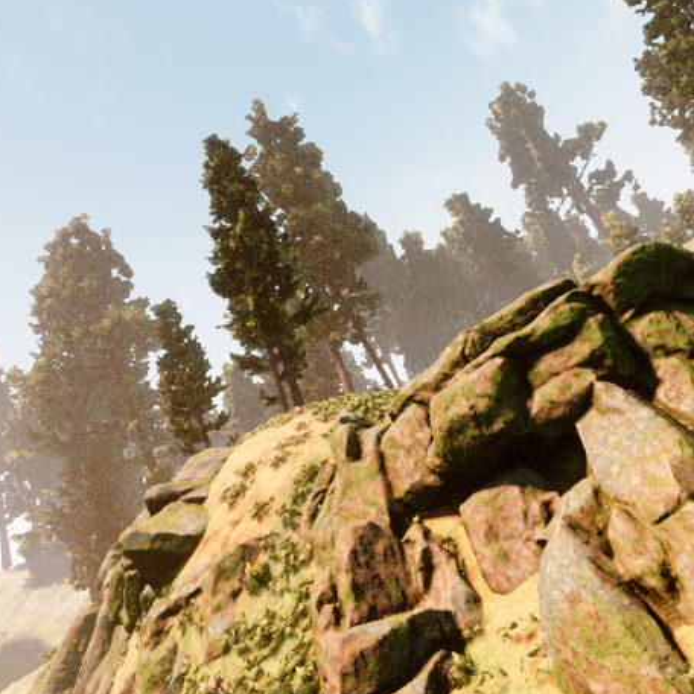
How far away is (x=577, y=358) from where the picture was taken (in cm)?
968

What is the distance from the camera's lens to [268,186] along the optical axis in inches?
1963

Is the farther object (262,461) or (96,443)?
(96,443)

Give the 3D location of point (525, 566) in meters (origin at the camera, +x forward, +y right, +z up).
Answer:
(8.87, 3.16, -3.85)

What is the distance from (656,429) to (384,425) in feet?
23.1

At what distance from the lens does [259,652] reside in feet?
36.9

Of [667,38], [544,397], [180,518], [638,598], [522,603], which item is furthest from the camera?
[667,38]

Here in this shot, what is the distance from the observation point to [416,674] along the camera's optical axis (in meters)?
7.97

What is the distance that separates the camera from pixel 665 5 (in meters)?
28.9

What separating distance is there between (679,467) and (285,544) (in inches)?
370

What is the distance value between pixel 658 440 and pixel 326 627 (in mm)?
6548

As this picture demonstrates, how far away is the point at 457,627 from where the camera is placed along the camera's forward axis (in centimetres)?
858

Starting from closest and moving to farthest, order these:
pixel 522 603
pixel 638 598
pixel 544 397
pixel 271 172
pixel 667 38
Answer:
pixel 638 598, pixel 522 603, pixel 544 397, pixel 667 38, pixel 271 172

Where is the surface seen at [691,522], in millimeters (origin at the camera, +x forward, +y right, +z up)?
(6402, 4443, -2245)

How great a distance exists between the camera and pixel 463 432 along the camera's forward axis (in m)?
10.2

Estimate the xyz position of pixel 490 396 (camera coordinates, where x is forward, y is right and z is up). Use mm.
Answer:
(9913, 2909, -973)

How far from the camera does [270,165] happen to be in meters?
52.4

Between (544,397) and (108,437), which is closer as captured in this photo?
(544,397)

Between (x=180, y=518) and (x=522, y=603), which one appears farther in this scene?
(x=180, y=518)

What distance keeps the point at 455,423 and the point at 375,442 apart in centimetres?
322

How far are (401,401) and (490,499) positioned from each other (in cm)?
367

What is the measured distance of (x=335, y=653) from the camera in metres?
8.15

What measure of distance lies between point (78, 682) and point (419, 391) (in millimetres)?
26132
